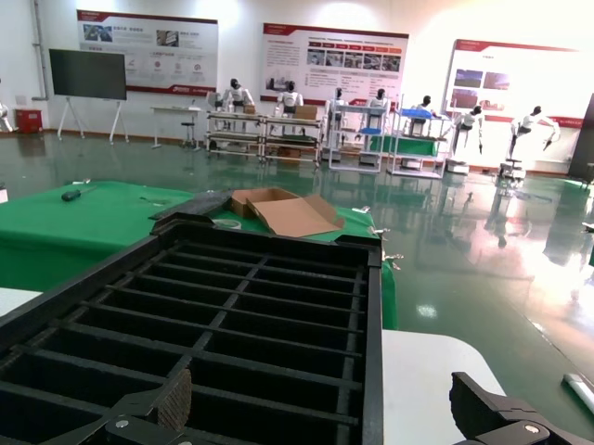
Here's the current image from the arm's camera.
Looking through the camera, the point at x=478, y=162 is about 6.8 m away.
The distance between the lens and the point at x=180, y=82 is 7.3 m.
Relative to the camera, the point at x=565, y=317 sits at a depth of 2.5 m.
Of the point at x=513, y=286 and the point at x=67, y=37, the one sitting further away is the point at x=67, y=37.
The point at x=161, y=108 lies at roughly 7.2 m from the camera.
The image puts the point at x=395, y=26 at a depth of 6.6 m.
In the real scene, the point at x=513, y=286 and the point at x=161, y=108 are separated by 6.8 m, point to point.
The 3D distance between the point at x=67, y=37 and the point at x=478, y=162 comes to 8.4 m.
